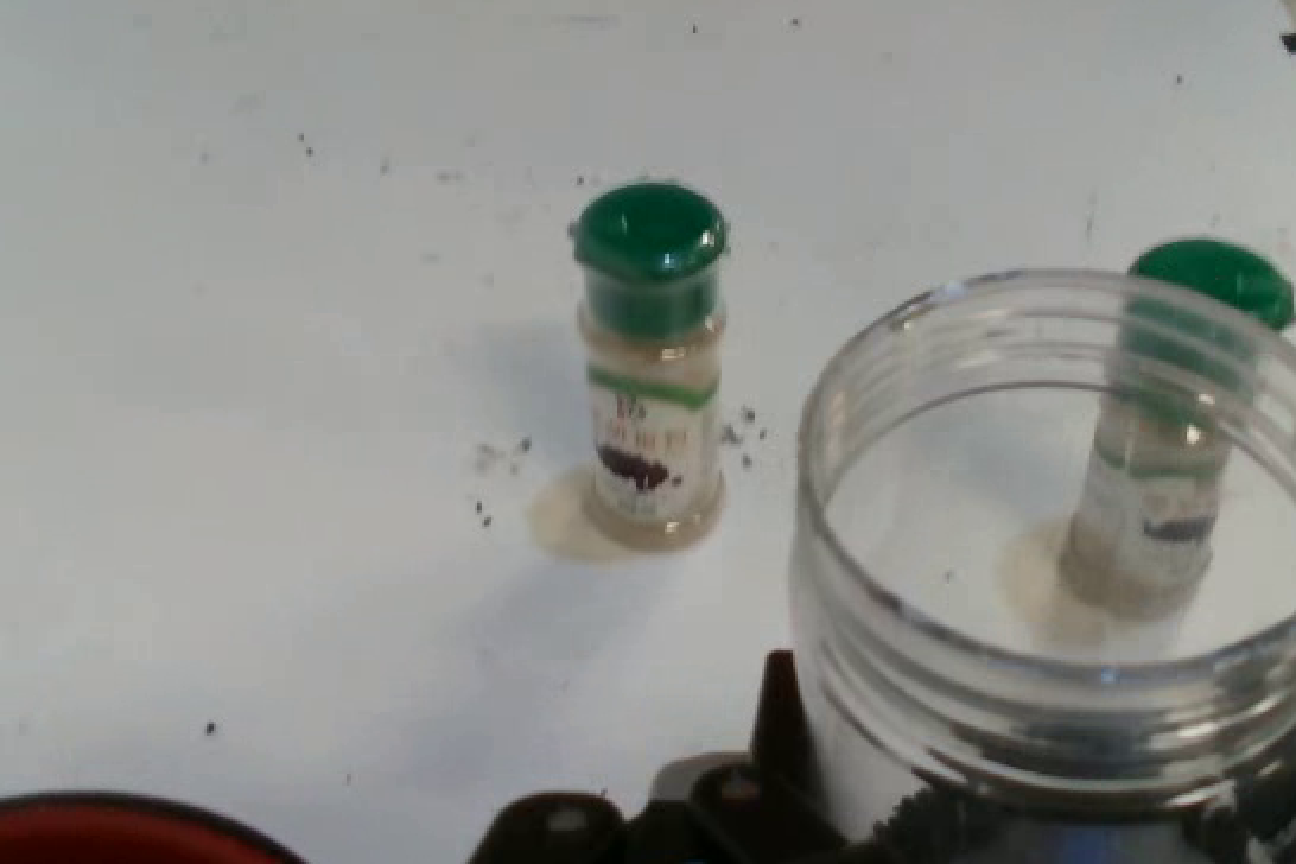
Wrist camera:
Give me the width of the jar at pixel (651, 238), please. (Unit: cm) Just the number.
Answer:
3.3
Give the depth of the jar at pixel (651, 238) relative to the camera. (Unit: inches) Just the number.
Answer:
13.5
